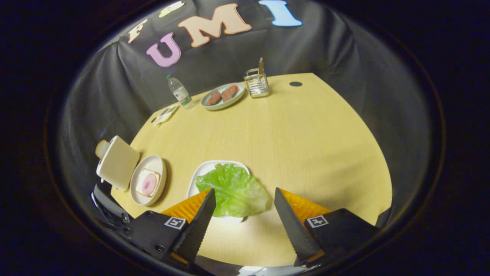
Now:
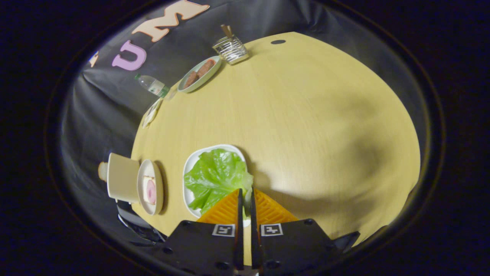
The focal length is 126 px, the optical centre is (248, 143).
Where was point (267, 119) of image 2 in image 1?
[272, 150]
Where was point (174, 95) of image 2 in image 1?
[193, 106]
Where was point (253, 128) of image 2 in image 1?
[260, 154]
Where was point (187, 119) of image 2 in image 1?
[205, 133]
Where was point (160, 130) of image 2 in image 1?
[173, 134]
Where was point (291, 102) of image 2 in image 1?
[291, 141]
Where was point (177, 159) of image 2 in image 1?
[188, 163]
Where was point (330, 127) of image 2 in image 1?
[314, 163]
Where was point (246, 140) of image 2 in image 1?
[253, 163]
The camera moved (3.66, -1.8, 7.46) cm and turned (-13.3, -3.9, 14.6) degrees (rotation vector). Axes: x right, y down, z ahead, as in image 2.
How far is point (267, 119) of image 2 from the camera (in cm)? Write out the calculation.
In image 1: (272, 150)
Lens distortion: small
Without the rotation = (272, 150) rotated by (13.3, 3.9, -14.6) degrees = (279, 113)
Disparity in x = 279 - 267 = 12 px
Pixels from centre = 279 - 248 = 31 px
Depth = (focal length * move right - pixels from centre * move ahead) / disparity = (126 * 3.66 - 31 * 7.46) / 12 = (461.16 - 231.26) / 12 = 229.9 / 12 = 19.2 cm
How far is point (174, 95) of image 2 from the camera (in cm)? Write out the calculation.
In image 1: (193, 106)
Lens distortion: too large to triangulate
Estimated depth ~ 47.1 cm
